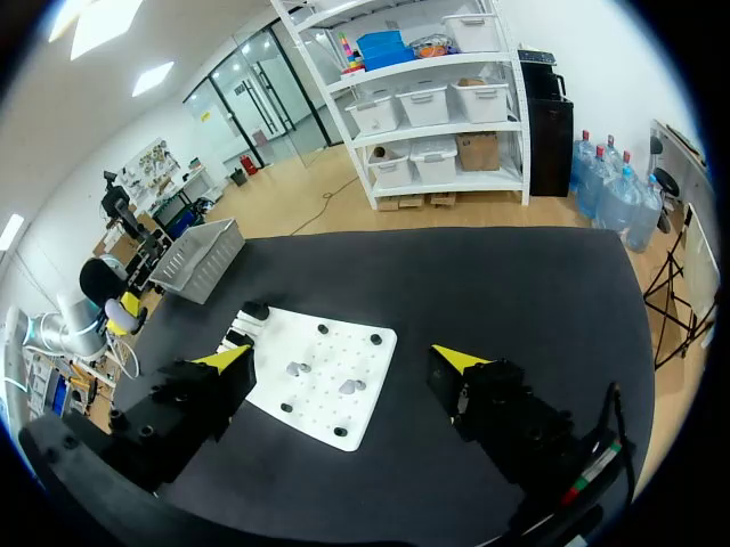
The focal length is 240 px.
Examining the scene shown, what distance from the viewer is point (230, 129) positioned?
12.037 feet

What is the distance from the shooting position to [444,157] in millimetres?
1310

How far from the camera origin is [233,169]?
4355 millimetres

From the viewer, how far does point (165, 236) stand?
8.915ft

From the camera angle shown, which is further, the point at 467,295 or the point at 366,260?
the point at 366,260

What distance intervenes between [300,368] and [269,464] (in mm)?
146

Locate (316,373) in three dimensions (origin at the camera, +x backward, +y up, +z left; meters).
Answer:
(-0.287, -0.138, 0.044)

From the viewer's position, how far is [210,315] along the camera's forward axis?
1.529ft

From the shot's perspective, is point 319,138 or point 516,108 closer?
point 516,108

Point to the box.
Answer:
(196, 256)

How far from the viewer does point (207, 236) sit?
27.38 inches

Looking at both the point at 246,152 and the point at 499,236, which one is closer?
the point at 499,236

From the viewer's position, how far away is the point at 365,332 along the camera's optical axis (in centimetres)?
30.2

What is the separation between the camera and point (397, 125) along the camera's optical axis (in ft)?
4.294

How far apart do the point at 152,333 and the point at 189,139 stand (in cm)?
488.3

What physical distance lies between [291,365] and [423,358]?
0.516 feet

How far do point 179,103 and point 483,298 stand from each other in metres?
5.803

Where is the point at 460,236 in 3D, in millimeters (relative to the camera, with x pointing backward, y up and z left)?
(-354, 47, -174)
